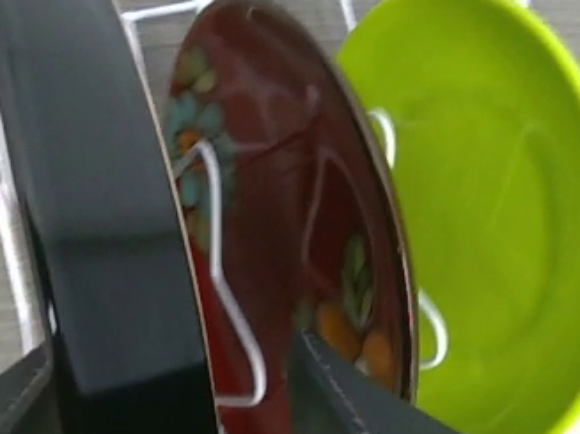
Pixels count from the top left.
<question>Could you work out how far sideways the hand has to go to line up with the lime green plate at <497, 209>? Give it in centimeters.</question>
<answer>right: 9.2</answer>
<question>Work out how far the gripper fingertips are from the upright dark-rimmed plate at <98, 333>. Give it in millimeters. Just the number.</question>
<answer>63</answer>
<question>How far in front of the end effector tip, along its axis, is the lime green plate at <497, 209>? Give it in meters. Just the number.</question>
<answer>0.063</answer>
